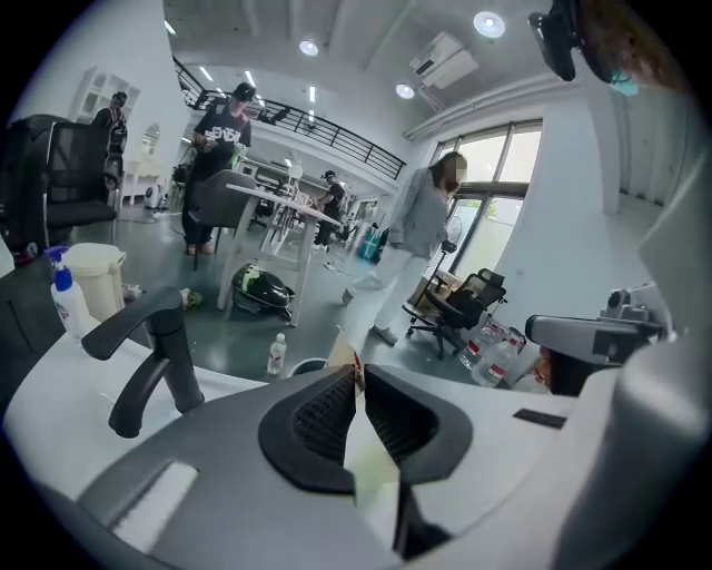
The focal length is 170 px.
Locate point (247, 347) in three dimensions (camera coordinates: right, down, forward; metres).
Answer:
(-0.578, 0.338, 0.751)

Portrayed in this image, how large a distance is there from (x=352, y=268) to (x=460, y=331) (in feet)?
6.688

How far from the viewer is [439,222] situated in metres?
1.122

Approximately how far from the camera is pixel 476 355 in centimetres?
140.3

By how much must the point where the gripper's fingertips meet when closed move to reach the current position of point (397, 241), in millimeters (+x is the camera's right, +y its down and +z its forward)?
(251, -332, 967)

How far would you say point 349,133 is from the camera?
4.282 meters

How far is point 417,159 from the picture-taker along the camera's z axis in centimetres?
446.1

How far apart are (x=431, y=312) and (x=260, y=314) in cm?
220.1

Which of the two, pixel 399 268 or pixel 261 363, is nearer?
pixel 261 363

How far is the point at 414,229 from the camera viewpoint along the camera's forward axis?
3.635ft

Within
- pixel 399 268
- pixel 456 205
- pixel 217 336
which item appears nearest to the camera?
pixel 217 336

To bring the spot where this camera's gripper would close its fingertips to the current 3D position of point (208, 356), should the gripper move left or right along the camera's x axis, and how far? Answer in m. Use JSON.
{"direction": "left", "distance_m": 0.699}

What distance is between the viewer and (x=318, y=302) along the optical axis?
59.53 inches

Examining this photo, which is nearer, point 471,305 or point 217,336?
point 217,336

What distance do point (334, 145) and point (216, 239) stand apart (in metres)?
5.017

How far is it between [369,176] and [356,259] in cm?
310.3

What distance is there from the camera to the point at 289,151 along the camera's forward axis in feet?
14.233

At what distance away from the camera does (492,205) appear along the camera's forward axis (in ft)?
8.325

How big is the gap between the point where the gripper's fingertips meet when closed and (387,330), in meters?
1.387

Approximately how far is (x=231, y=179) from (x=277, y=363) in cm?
116.0

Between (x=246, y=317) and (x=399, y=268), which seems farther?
(x=399, y=268)

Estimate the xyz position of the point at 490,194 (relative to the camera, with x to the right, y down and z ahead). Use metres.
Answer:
(2.524, -1.708, 2.514)

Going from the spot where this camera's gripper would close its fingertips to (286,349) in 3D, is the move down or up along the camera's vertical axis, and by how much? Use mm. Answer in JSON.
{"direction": "down", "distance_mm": 323}

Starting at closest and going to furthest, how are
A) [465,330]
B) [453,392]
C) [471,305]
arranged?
[453,392]
[471,305]
[465,330]

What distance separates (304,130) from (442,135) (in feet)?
13.696

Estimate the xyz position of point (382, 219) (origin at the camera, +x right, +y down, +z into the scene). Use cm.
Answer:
(79.4, -212.8, 541.3)

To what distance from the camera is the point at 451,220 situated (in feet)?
11.109
